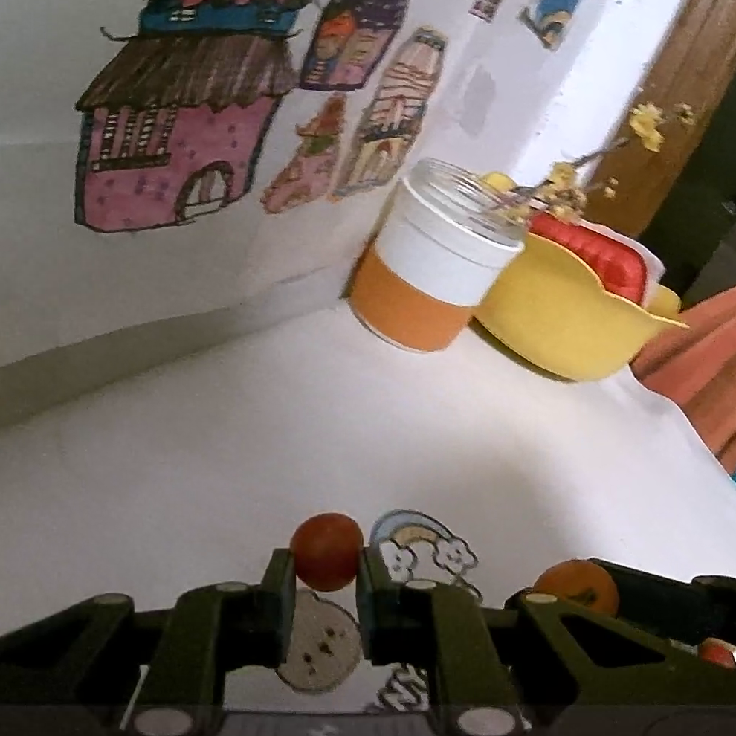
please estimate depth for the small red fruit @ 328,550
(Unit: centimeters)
15.7 centimeters

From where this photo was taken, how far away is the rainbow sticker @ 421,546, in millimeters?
232 millimeters

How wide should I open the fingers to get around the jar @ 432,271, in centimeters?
7.8 centimeters

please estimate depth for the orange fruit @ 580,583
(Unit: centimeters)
15.4 centimeters

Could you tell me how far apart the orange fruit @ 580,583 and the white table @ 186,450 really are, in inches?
6.1 inches

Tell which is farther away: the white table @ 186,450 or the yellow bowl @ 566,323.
the yellow bowl

